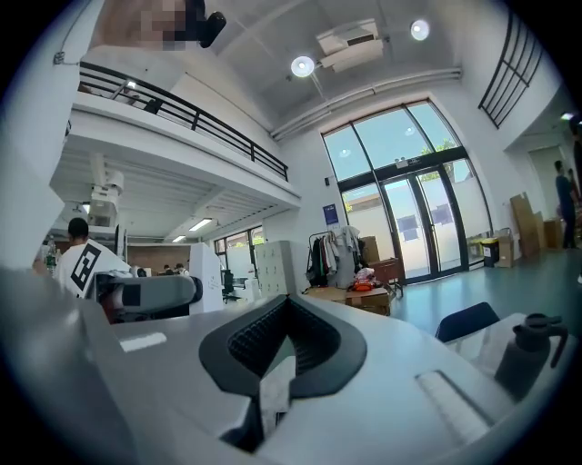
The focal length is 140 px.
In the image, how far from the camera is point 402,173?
7.769 ft

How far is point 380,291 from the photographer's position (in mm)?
1464

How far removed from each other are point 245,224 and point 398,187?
4255mm

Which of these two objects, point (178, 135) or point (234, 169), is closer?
point (178, 135)

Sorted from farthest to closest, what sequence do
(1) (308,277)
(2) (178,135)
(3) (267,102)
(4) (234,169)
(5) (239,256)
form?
(5) (239,256) > (3) (267,102) > (1) (308,277) > (4) (234,169) > (2) (178,135)

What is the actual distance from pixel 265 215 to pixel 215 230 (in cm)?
268.0

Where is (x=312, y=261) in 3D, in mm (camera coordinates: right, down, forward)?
(440, 649, 2709)

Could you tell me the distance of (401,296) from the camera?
1886 millimetres

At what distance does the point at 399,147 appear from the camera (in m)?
2.408

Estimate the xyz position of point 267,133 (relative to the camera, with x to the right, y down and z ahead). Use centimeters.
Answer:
(-65.8, -279.2, 351.4)

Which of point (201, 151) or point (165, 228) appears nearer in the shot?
point (201, 151)

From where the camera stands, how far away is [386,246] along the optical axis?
8.315 ft

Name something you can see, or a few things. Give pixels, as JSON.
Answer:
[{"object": "jug", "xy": [525, 352]}]

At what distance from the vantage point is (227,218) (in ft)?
13.452

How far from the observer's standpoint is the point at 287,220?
356.3 centimetres

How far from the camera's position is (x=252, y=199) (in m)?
3.087

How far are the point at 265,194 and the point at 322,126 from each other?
2.624 metres

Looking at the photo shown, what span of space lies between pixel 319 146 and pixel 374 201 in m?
1.942
